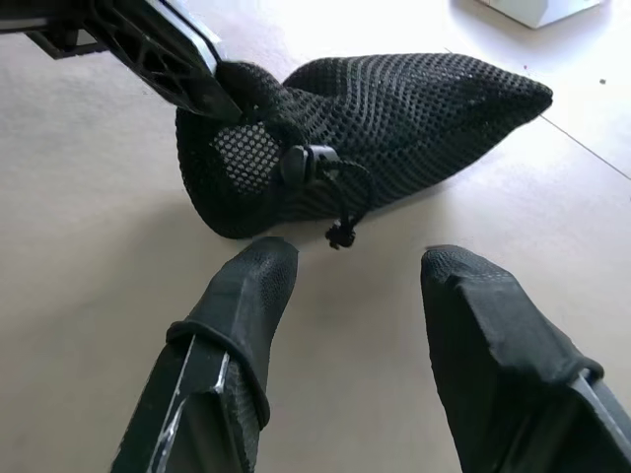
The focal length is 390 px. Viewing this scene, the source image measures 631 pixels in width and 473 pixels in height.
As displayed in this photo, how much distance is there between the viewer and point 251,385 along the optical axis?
64 mm

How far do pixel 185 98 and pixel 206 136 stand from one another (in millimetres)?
16

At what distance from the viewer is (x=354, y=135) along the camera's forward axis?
144 millimetres

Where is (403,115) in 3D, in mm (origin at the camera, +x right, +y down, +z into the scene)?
(38, -49, 156)

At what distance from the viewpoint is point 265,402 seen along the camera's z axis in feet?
0.221

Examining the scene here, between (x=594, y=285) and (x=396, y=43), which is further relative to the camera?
(x=396, y=43)

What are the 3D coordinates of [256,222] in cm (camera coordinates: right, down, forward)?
(-2.0, -0.6, 15.0)

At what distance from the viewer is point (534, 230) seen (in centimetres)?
18.6

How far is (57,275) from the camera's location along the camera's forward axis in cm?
15.0

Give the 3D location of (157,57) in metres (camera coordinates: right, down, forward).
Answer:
(-0.057, -0.067, 0.143)

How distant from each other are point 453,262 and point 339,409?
0.190 ft

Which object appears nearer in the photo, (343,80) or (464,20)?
(343,80)

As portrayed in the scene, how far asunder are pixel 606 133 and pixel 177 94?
0.252 m

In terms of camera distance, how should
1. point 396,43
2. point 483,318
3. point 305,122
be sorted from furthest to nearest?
point 396,43
point 305,122
point 483,318

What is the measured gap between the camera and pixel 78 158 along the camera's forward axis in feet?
0.615

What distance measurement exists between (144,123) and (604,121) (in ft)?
0.919

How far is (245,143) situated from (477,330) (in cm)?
11.9

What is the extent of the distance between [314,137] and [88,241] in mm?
104

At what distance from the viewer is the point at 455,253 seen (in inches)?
3.43

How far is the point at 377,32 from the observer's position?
0.287 m

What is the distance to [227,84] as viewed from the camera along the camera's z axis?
0.143 m

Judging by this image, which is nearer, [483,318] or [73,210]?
[483,318]

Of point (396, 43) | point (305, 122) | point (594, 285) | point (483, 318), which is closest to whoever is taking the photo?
point (483, 318)
